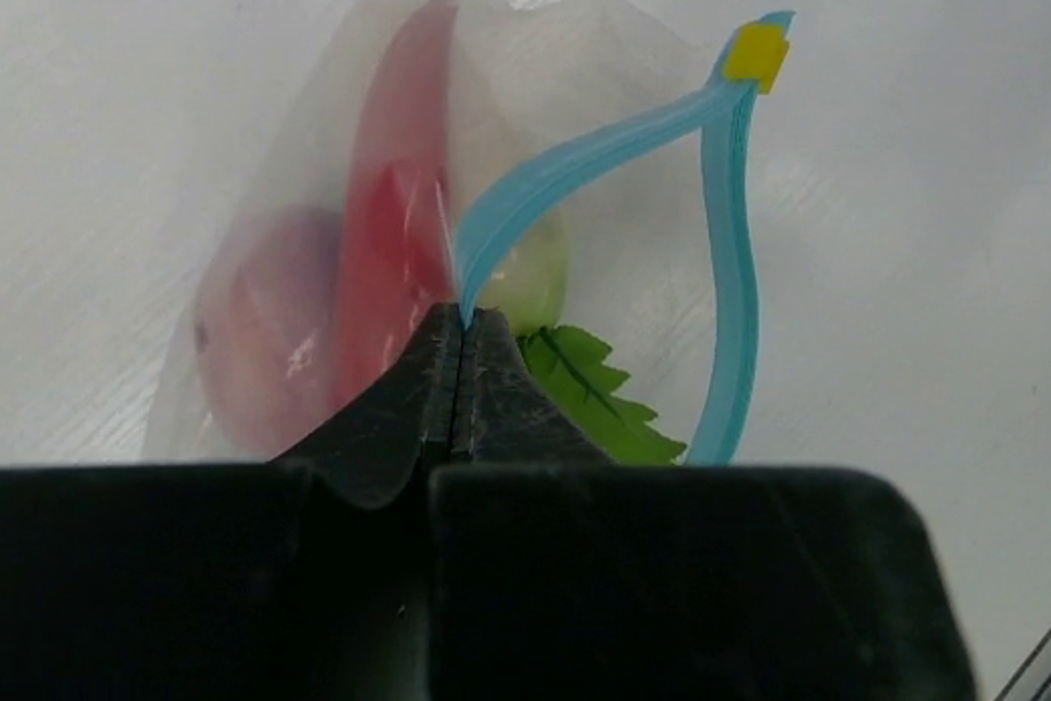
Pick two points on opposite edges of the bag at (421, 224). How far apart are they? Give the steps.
Real span ≈ 19.6 cm
Opposite edges: (242, 206), (749, 258)
Span in pixels = √((749 - 242)² + (258 - 206)²) = 510 px
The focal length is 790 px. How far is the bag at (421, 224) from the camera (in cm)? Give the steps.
Distance from the camera = focal length × real span / span in pixels = 790 × 19.6 / 510 = 30.4 cm
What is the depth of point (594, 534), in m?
0.032
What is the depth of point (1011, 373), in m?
0.335
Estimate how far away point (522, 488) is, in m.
0.034
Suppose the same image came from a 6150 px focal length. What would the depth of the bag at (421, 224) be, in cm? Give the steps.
Distance from the camera = focal length × real span / span in pixels = 6150 × 19.6 / 510 = 236.4 cm
